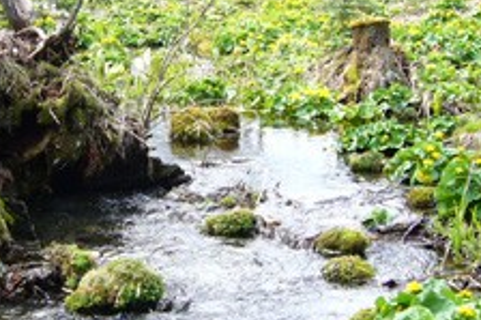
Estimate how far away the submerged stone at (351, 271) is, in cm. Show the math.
Endpoints: (321, 271), (376, 271)
Physical span ≈ 35.7 cm
Span in pixels = 376 - 321 = 55 px
Focal length ≈ 910 px
Depth = focal length * physical span / span in pixels = 910 * 35.7 / 55 = 590.7 cm
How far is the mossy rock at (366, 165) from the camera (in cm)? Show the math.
Endpoints: (347, 162), (384, 164)
Physical span ≈ 34.5 cm
Span in pixels = sqrt((384 - 347)^2 + (164 - 162)^2) = 37 px
Depth = focal length * physical span / span in pixels = 910 * 34.5 / 37 = 848.5 cm
